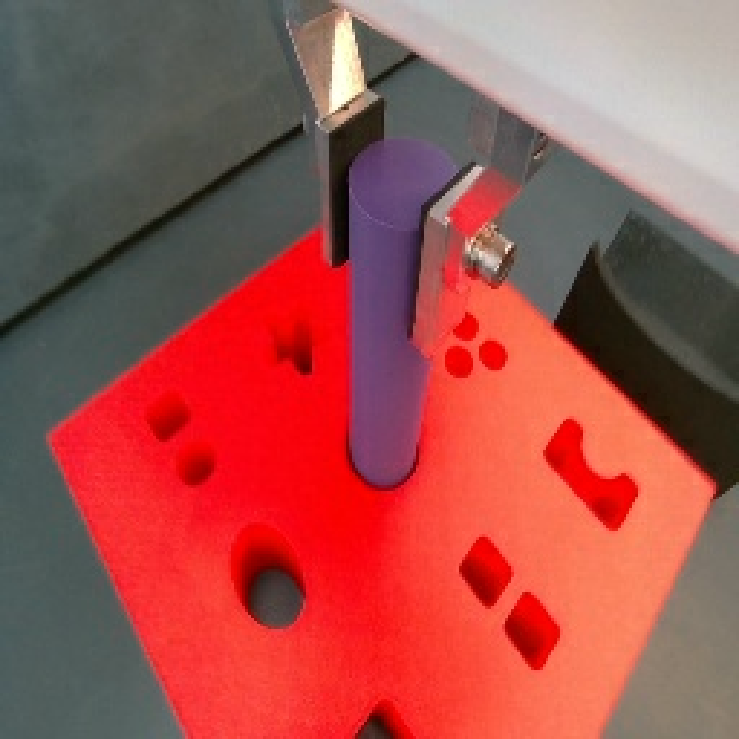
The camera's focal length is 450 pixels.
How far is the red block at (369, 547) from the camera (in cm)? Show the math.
Actual size ~ 23.2 cm
Edges: (172, 699), (595, 374)
Apparent size = sqrt((595 - 172)**2 + (699 - 374)**2) = 533 px
Distance = focal length * actual size / apparent size = 450 * 23.2 / 533 = 19.6 cm
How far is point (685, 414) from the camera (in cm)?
25.5
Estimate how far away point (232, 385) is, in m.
0.230
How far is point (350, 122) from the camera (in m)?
0.130
